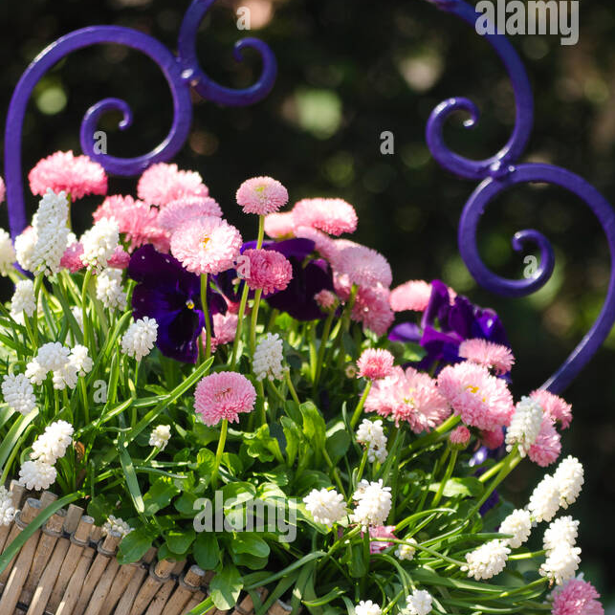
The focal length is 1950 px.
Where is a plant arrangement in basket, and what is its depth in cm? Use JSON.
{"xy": [251, 418], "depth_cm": 103.9}
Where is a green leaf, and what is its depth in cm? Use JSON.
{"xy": [27, 535], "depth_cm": 98.0}
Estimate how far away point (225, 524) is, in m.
0.989
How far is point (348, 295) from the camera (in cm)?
111.1
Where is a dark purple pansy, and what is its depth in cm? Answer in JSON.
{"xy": [169, 301], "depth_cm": 101.6}
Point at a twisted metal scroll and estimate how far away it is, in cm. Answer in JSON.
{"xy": [436, 121], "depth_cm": 116.6}
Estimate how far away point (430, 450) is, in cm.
108.8
